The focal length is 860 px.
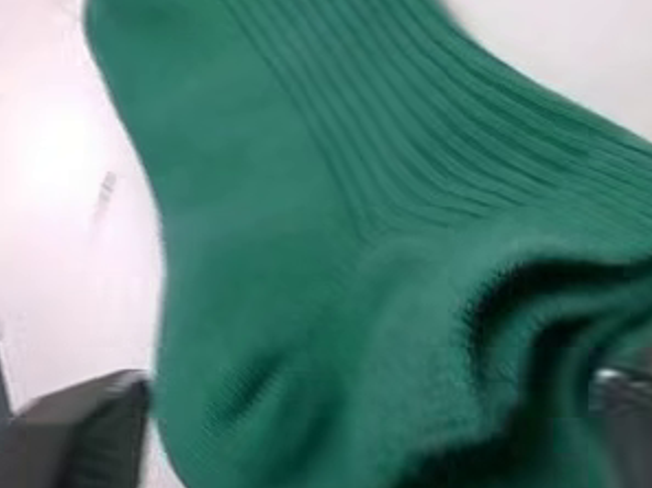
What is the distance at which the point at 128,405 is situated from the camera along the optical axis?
0.298 feet

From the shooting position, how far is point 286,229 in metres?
0.18

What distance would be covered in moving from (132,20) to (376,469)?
0.17m

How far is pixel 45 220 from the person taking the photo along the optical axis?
0.25 meters

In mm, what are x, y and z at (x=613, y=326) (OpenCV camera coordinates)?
(42, 12, 125)

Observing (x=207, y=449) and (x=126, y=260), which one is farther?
(x=126, y=260)

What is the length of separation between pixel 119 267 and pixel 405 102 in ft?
0.28

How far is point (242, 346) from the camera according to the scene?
0.16 meters

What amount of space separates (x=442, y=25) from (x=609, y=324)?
90 millimetres

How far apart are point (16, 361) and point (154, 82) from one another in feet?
0.27

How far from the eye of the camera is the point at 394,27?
199 mm

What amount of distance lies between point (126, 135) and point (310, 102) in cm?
7.4

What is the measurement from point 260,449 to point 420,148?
7.0 cm

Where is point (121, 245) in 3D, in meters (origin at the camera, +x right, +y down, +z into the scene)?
(-0.054, 0.001, 0.227)

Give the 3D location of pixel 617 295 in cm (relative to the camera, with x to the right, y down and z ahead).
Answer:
(4.2, 0.8, 12.4)

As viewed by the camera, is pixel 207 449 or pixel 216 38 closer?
pixel 207 449

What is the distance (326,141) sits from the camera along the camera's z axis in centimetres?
19.4

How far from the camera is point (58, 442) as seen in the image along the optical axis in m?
0.07

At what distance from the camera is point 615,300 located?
0.407ft

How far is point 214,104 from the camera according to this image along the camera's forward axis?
220mm
